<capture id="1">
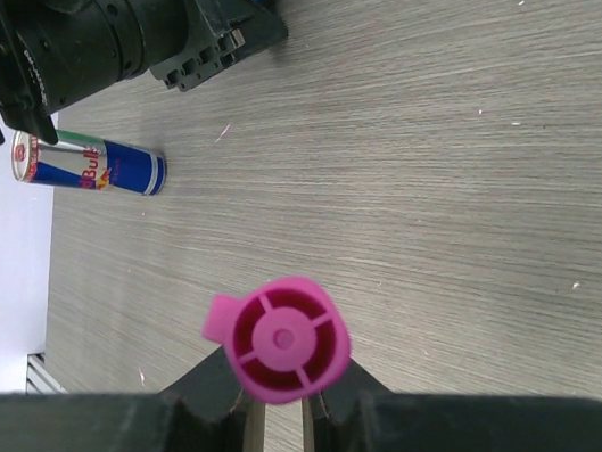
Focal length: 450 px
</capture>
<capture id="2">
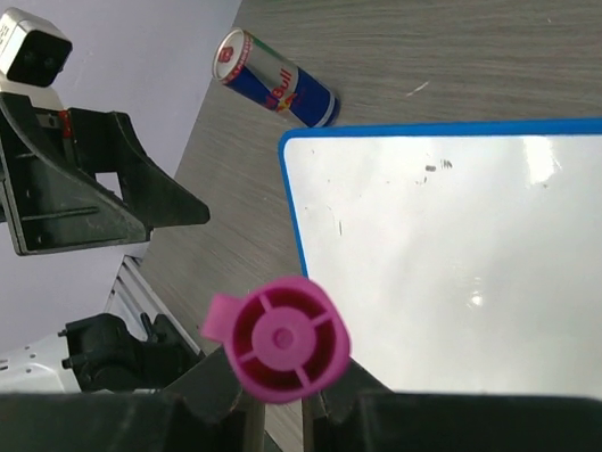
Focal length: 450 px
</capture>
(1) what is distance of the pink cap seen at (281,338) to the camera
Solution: ~6.7 cm
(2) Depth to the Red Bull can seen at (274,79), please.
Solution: ~42.4 cm
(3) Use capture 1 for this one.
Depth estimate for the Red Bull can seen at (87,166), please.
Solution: ~41.3 cm
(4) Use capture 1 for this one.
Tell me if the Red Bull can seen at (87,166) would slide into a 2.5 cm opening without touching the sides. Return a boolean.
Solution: false
